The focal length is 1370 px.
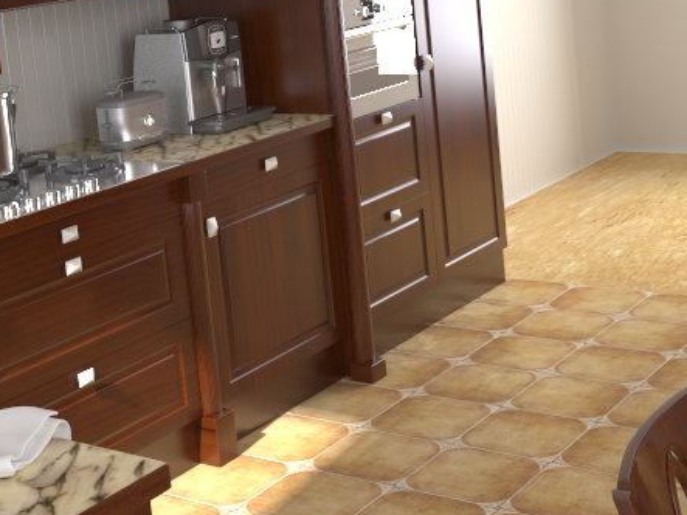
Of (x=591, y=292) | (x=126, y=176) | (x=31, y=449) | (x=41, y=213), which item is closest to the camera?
(x=31, y=449)

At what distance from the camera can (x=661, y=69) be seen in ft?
23.1

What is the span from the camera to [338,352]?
424 centimetres

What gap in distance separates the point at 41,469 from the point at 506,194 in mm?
4802

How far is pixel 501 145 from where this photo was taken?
623 centimetres

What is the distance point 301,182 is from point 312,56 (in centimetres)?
38

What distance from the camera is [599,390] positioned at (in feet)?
13.2

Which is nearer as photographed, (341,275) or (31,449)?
(31,449)

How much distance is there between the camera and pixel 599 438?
3.70 m

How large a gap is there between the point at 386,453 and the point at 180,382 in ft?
1.87

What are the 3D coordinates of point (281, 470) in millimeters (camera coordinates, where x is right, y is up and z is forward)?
(-163, -541, 3648)

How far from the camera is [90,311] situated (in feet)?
10.8

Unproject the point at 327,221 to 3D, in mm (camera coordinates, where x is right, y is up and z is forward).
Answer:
(-46, 109, 4107)

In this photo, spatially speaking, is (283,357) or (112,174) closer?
(112,174)

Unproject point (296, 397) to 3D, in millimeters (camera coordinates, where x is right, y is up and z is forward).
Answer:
(-138, -400, 4080)

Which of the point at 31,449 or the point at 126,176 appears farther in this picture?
the point at 126,176

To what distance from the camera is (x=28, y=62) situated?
150 inches

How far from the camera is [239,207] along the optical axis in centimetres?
375

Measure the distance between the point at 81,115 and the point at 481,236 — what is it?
158 cm

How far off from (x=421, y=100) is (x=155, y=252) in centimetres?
135

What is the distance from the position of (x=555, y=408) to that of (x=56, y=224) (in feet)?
4.99

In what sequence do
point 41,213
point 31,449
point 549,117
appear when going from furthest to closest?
point 549,117, point 41,213, point 31,449

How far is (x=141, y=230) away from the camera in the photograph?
3.43 metres
